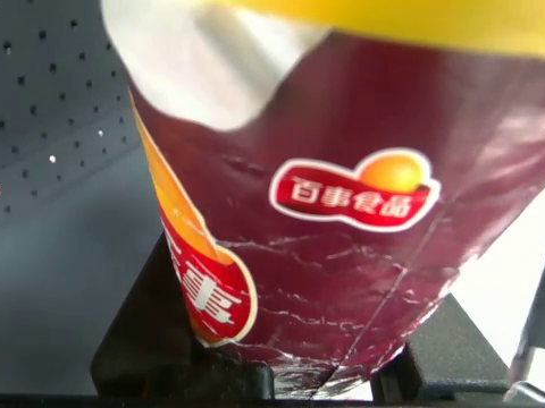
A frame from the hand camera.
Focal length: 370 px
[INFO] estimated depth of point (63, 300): 264 mm.
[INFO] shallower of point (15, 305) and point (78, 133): Point (15, 305).
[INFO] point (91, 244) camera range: 298 mm.
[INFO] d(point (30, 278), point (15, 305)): 23 mm.
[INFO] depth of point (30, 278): 269 mm.
